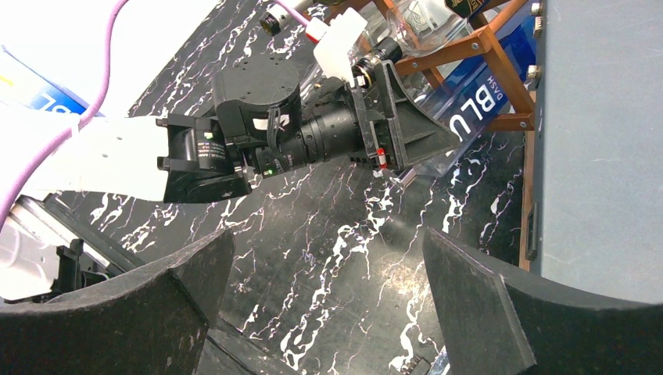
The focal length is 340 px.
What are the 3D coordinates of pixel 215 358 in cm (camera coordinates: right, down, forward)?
(-17.2, 24.7, 49.7)

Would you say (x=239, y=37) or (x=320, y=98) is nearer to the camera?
(x=320, y=98)

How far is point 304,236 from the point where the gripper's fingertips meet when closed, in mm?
398

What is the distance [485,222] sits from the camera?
49.3 cm

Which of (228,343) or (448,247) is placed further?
(228,343)

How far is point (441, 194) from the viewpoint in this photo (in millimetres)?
524

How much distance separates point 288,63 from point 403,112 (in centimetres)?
11.8

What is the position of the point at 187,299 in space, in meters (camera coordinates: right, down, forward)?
(-0.044, 0.033, 0.101)

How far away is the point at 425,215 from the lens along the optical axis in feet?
1.689

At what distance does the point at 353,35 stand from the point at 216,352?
469 mm

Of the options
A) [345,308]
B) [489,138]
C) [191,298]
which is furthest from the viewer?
[489,138]

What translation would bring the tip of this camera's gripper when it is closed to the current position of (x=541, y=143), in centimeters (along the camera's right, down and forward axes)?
(13.7, -5.0, 6.7)

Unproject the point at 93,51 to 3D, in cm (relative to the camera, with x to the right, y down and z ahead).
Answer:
(-49.7, -28.9, 69.7)

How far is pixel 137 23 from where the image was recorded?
0.747 meters

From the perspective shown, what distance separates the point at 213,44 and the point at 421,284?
687 mm

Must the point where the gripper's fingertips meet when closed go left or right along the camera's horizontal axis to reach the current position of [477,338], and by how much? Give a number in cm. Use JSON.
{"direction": "right", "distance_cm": 4.3}

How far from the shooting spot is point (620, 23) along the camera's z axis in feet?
0.752

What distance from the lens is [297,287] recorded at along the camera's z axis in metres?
0.510

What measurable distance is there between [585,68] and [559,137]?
57mm

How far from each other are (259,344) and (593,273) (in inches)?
17.10

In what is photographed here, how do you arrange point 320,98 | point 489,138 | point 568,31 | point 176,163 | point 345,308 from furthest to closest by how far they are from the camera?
point 489,138
point 345,308
point 320,98
point 176,163
point 568,31

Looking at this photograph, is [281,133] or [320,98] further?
[320,98]

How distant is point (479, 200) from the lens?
508 millimetres

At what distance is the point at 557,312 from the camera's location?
0.061 m

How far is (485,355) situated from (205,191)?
277 millimetres

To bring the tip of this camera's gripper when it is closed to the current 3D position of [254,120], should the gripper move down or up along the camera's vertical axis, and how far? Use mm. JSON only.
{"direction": "up", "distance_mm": 76}

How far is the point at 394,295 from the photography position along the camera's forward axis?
1.567ft
